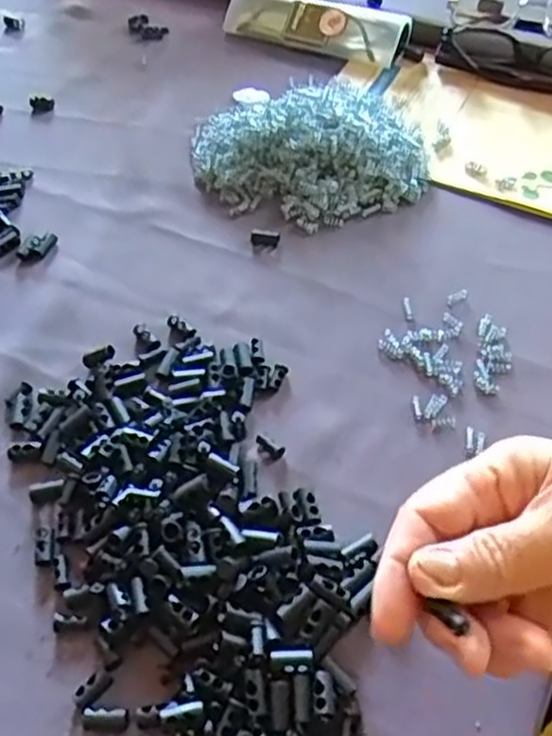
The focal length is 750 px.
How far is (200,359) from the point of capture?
1.411 feet

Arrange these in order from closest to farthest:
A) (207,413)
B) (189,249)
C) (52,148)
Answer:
1. (207,413)
2. (189,249)
3. (52,148)

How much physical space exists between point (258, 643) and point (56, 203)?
0.337 m

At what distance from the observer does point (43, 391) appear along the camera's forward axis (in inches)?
16.56

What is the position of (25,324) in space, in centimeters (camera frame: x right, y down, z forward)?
(-15.4, -2.7, 45.7)

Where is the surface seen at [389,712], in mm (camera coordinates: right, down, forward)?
(48, 145, 327)

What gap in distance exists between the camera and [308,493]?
0.381 metres

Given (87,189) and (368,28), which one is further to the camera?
(368,28)

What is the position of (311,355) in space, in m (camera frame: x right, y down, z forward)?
(0.020, -0.008, 0.435)

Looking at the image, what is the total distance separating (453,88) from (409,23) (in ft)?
0.223

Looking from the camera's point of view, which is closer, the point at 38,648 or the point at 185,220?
the point at 38,648

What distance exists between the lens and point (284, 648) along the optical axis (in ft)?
1.080

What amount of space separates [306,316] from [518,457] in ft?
0.638

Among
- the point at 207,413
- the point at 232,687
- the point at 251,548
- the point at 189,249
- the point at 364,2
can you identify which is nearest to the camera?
the point at 232,687

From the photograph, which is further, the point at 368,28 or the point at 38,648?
the point at 368,28

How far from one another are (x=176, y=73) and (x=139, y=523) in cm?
41.2

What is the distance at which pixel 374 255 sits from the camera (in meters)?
0.478

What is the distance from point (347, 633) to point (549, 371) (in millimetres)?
186

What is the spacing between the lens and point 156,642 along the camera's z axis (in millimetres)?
343

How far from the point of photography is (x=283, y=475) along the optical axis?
15.35 inches

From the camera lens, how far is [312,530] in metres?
0.367

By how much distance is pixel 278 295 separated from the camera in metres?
0.461

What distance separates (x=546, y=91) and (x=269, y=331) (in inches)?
11.97
